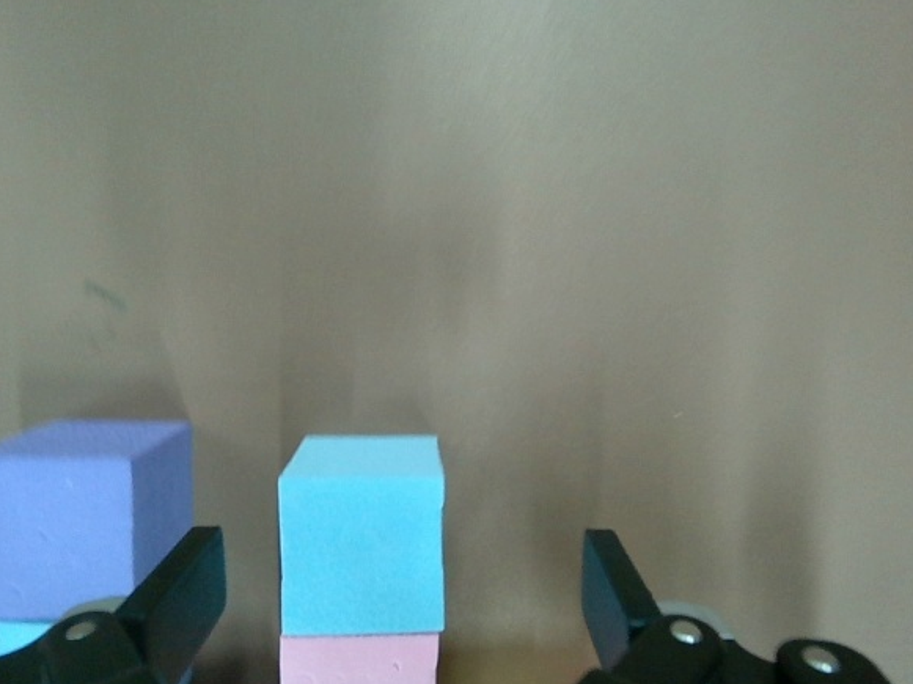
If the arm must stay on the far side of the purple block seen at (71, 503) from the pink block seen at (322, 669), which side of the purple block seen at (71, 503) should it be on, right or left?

Left

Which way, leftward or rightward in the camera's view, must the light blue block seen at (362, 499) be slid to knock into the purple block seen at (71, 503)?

Leftward

